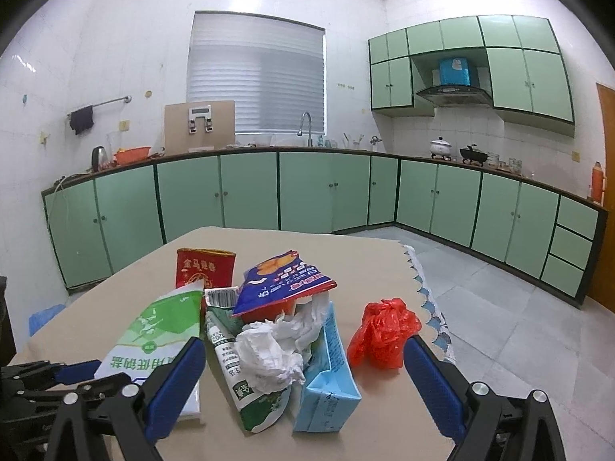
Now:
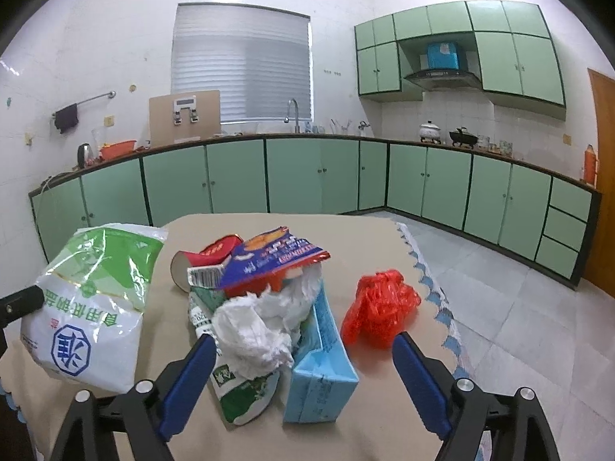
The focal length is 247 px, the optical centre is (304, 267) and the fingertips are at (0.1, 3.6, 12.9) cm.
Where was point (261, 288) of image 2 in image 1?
[276, 314]
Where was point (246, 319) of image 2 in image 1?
[264, 343]
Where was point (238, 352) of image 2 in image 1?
[258, 372]
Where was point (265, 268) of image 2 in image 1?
[278, 294]
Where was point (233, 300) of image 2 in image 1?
[253, 326]
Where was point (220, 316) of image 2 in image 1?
[242, 341]
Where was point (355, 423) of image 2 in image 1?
[356, 434]
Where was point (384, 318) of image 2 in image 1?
[386, 343]
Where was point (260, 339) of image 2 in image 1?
[277, 361]
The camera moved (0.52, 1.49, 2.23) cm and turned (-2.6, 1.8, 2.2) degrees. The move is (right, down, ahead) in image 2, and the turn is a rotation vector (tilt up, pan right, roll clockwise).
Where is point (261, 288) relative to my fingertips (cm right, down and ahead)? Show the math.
In image 1: (276, 314)
Lens distortion: small
Corrected for the turn = (276, 314) rotated by (2.6, -1.8, -2.2) degrees = (270, 304)
Shift in y = 304 - 288 = 16 px
Pixels from centre = 304 - 267 = 37 px
Depth = (focal length × move down - pixels from centre × move ahead) / shift = (247 × 1.49 - 37 × 2.23) / 16 = (368.03 - 82.51) / 16 = 285.52 / 16 = 17.8 cm
Right of the camera = (x - centre x) × depth / focal length = (261 - 304) × 17.8 / 247 = -3.1 cm
Down from the camera = (y - centre y) × depth / focal length = (288 - 267) × 17.8 / 247 = 1.5 cm
From the fingertips = (right, down, depth) - fingertips = (-3.1, 1.5, 17.8) - (0.1, 3.6, 12.9) = (-3.2, -2.1, 4.9) cm
Between the fingers? no
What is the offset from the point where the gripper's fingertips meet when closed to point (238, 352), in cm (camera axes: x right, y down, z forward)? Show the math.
In image 1: (258, 372)
Lens distortion: small
Corrected for the turn = (258, 372) rotated by (2.6, -1.8, -2.2) degrees = (255, 361)
Shift in x = 255 - 238 = 17 px
Pixels from centre = 255 - 304 = -49 px
Depth = (focal length × move right - pixels from centre × move ahead) / shift = (247 × 0.52 - (-49) × 2.23) / 17 = (128.44 - (-109.27)) / 17 = 237.71 / 17 = 14.0 cm
Right of the camera ≈ -4.0 cm
Down from the camera ≈ 5.2 cm
From the fingertips = (right, down, depth) - fingertips = (-4.0, 5.2, 14.0) - (0.1, 3.6, 12.9) = (-4.1, 1.6, 1.1) cm
Between the fingers? maybe
